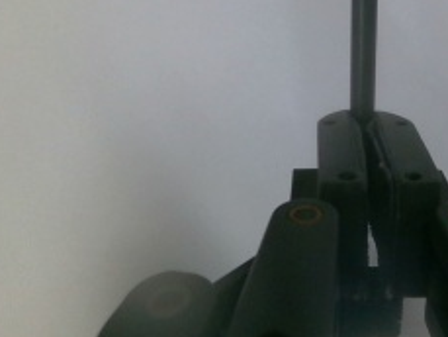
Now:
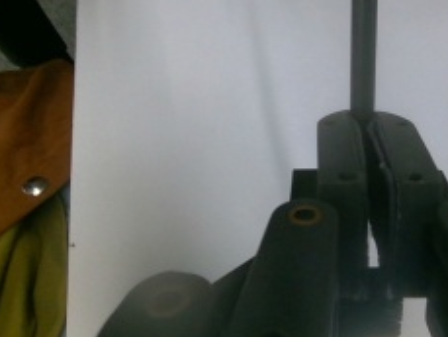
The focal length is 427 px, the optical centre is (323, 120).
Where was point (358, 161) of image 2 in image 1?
on the gripper
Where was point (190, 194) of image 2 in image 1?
out of view
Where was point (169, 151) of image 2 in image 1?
out of view
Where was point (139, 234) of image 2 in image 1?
out of view
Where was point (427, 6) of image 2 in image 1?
out of view
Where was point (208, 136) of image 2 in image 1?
out of view
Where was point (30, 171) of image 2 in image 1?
out of view
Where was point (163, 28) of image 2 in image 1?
out of view
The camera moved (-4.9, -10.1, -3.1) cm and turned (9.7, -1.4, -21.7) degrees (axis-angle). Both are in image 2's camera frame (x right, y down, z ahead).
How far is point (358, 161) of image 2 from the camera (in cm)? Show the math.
Match in image 1: it moves with the camera, so can't triangulate
Depth: about 8.3 cm
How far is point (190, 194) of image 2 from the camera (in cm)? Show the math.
Match in image 1: out of view, so can't triangulate
Depth: about 23.0 cm
